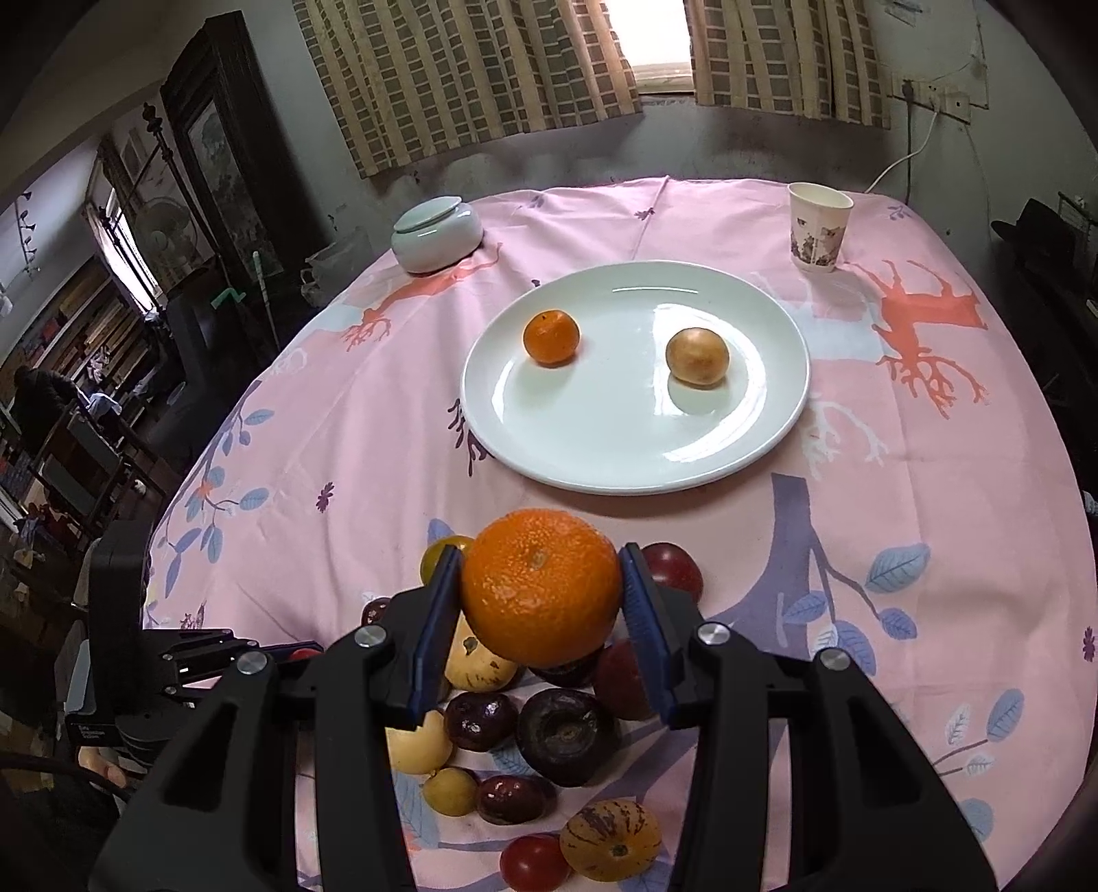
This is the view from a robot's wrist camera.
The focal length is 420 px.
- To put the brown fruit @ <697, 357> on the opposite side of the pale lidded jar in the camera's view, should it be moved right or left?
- left
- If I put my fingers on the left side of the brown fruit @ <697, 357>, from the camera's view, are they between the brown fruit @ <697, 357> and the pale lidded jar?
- yes
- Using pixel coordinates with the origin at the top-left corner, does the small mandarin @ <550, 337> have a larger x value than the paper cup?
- no
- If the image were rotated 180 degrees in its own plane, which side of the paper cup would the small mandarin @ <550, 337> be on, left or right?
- right
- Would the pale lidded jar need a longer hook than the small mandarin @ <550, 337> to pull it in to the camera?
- yes
